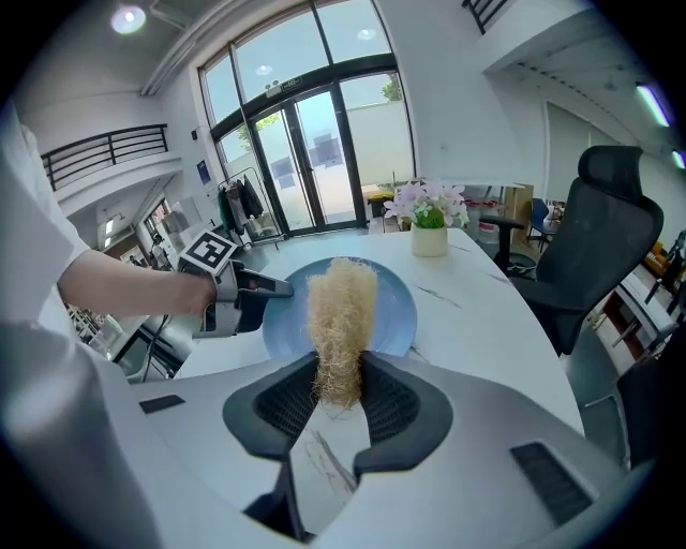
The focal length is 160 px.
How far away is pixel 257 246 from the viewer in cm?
337.5

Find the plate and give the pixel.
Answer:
[393, 312]

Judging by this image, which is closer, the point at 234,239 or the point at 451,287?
the point at 451,287

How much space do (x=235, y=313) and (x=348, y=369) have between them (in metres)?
0.203

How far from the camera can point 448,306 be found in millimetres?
260

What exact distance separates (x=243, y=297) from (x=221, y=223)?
12.582 feet

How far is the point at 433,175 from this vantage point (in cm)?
187.1

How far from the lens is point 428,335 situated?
0.227 metres

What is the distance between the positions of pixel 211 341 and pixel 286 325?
22.6cm

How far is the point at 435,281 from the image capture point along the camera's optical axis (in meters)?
0.319

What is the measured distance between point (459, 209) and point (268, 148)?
3.250 m

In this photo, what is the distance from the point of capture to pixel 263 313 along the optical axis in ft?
0.876

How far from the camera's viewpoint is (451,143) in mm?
1556

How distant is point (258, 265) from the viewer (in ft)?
8.317

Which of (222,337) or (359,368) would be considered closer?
(359,368)

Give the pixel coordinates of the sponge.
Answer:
(341, 321)

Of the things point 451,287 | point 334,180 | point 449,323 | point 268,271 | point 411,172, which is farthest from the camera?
point 334,180

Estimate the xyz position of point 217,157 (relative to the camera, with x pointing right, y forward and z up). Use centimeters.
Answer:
(-250.3, 238.5, 232.3)

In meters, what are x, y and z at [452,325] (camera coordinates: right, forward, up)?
(0.183, 0.227, -0.088)
